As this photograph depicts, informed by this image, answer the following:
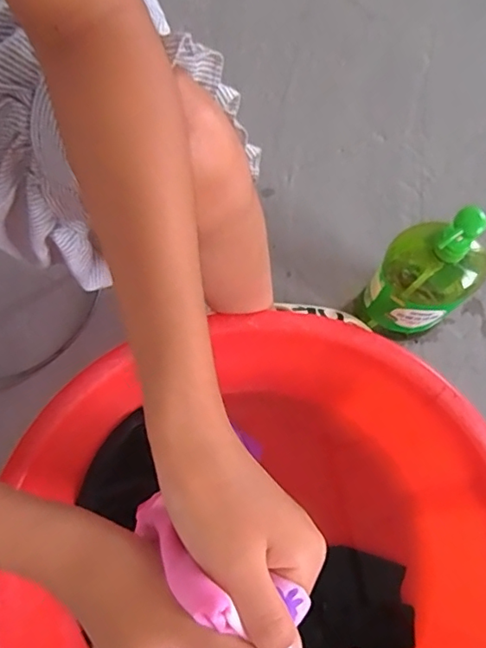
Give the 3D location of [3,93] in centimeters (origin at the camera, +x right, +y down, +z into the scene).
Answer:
(-14.6, -13.6, 35.8)

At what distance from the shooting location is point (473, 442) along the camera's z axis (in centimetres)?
57.6

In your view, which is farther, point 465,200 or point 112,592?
point 465,200

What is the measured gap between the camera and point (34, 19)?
28.4 centimetres

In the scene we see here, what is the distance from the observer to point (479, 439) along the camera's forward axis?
57.1cm

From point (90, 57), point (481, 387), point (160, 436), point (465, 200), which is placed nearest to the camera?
point (160, 436)

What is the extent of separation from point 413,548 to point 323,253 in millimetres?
441

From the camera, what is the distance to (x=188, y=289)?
10.19 inches

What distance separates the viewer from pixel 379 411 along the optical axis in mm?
669

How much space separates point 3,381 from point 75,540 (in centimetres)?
60.5

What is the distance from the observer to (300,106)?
0.919 m

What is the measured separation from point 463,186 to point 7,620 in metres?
0.845

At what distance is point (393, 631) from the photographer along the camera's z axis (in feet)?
2.161

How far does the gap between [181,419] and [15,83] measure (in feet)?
0.802

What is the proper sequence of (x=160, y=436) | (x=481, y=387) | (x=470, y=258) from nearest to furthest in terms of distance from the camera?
(x=160, y=436) < (x=470, y=258) < (x=481, y=387)

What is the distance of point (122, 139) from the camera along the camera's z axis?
0.877ft

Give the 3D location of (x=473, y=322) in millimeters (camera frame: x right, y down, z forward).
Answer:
(341, 2, 809)

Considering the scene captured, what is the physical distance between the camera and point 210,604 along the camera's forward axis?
193 mm

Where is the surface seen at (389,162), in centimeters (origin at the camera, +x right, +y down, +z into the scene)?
(22.7, -24.2, 88.6)

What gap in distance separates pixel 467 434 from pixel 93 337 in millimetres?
512

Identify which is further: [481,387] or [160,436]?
[481,387]

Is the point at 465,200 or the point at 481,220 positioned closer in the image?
the point at 481,220

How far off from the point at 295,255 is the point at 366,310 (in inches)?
5.50
